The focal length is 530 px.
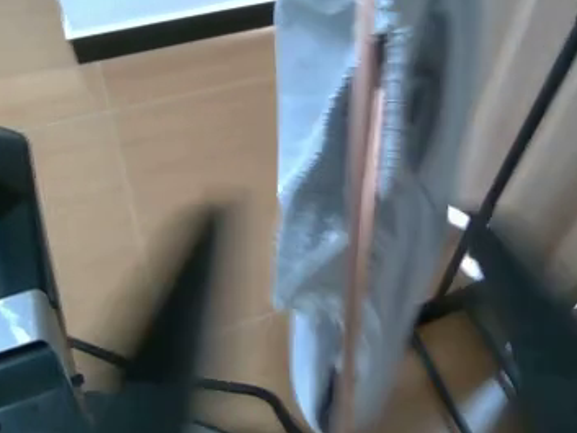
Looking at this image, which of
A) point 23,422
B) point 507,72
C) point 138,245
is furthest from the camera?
point 138,245

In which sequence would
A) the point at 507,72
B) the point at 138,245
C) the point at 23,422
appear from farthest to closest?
the point at 138,245
the point at 507,72
the point at 23,422

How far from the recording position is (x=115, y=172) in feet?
4.83

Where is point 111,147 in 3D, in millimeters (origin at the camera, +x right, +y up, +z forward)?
(-500, 193, 1528)

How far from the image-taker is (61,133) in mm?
1570

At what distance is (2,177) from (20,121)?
4.061ft

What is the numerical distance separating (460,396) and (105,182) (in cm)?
103.8

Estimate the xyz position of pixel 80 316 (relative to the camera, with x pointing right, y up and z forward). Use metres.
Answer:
(-0.470, -0.227, 1.204)

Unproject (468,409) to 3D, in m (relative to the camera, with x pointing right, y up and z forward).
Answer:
(0.360, -0.387, 1.035)

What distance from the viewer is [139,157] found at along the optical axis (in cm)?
150.2

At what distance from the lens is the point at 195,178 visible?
1.45 metres

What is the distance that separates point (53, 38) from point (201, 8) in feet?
1.68

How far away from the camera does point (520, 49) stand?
0.89 metres

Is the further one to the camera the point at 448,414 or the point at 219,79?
the point at 219,79

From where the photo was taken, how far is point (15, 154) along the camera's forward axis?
53.2 cm

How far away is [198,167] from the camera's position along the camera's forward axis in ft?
4.82

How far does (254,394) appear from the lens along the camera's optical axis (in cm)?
106.0

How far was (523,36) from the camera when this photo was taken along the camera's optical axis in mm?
867

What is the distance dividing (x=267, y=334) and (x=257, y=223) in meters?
0.31

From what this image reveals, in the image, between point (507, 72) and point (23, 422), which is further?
point (507, 72)

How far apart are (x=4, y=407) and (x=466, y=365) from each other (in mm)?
917

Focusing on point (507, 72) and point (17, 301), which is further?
point (507, 72)

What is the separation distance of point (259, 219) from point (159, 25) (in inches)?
33.93
